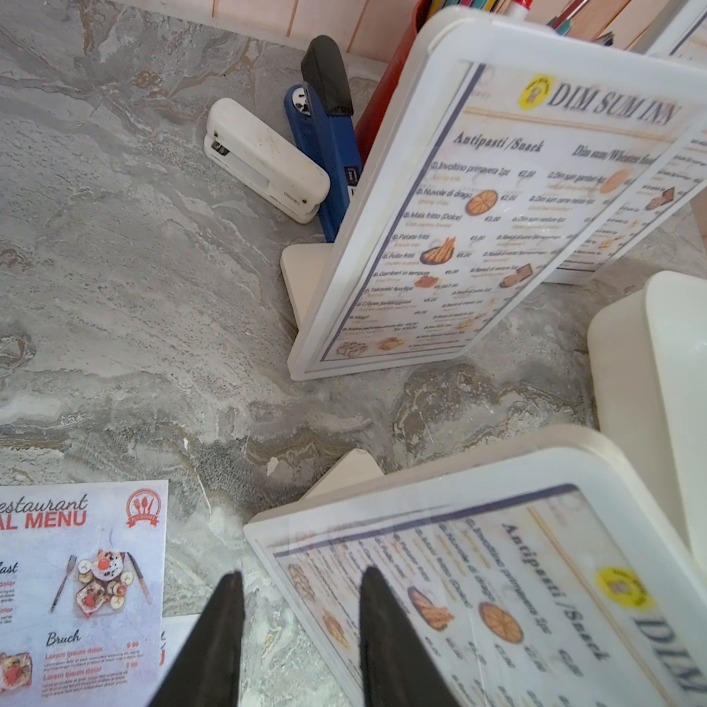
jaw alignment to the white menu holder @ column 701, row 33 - 0.229 m right, 0.143 m up
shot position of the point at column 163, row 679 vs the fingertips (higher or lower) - lower
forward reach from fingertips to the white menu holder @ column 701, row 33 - 0.218 m
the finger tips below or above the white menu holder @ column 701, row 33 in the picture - below
